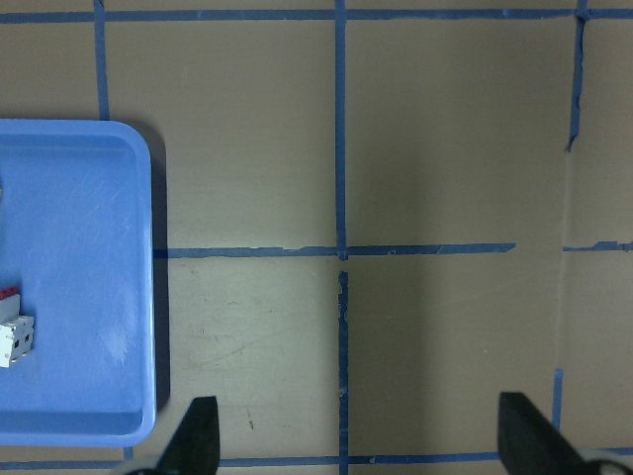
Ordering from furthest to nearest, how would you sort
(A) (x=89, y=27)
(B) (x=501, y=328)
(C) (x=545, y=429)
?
(B) (x=501, y=328) → (A) (x=89, y=27) → (C) (x=545, y=429)

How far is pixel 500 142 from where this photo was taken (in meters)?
0.476

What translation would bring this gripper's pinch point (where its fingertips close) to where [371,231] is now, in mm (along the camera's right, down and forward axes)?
(42, -64, 325)

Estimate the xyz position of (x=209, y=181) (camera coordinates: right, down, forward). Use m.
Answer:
(-0.116, -0.057, 0.475)

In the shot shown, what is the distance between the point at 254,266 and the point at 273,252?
2.5cm

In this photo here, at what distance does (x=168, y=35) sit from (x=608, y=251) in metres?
0.514

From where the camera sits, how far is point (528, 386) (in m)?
0.512

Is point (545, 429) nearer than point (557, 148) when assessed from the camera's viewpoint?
Yes

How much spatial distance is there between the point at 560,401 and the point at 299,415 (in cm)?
29.5

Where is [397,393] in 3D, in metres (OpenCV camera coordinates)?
(0.085, 0.175, 0.510)

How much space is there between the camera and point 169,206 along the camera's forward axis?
1.566 feet

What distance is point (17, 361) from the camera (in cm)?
49.3

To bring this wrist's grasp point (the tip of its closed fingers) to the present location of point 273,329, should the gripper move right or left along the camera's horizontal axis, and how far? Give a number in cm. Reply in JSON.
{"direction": "left", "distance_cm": 6.3}

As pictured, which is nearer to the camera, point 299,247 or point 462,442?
point 299,247

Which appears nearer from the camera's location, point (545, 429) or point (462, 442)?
point (545, 429)

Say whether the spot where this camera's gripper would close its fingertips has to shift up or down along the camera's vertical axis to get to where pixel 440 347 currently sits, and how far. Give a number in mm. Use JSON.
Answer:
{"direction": "down", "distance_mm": 64}

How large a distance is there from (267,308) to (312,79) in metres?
0.243

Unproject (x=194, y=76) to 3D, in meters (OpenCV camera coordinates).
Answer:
(-0.128, -0.161, 0.461)

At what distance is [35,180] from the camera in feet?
1.540

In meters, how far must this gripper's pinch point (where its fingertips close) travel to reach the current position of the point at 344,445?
0.398

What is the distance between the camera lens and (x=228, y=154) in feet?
1.548

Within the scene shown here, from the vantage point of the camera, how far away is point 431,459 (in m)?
0.521

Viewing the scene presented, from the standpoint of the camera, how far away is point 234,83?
463 millimetres

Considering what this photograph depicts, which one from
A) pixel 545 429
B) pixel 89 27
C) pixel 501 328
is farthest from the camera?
pixel 501 328

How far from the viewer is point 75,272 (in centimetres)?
48.2

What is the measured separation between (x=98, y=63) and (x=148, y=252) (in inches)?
7.71

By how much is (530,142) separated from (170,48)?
380 millimetres
